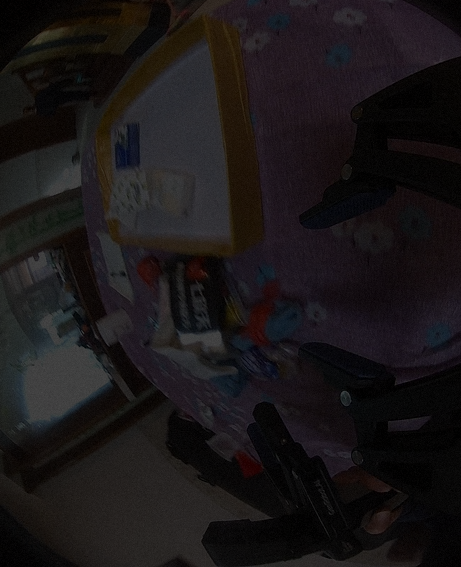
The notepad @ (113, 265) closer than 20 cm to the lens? No
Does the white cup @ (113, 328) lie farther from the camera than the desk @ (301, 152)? Yes
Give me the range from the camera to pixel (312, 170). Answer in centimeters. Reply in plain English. The camera is separated from pixel (312, 170) by 13.3 cm.
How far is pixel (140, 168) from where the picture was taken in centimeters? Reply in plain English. The camera sees pixel (140, 168) at a depth of 26.2 cm.
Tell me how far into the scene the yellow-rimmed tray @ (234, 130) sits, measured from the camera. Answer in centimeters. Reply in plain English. The depth at the yellow-rimmed tray @ (234, 130) is 12.6 cm.
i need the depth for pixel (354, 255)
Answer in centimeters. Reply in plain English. The photo places pixel (354, 255) at a depth of 14.0 cm.
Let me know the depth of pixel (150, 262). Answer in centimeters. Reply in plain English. In this image, the depth of pixel (150, 262) is roughly 32.0 cm.
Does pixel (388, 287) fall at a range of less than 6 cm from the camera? No
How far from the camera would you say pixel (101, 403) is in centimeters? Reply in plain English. The camera is separated from pixel (101, 403) by 125.8 cm.
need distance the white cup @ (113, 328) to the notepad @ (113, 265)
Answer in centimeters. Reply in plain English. The distance of the white cup @ (113, 328) from the notepad @ (113, 265) is about 19.2 cm.
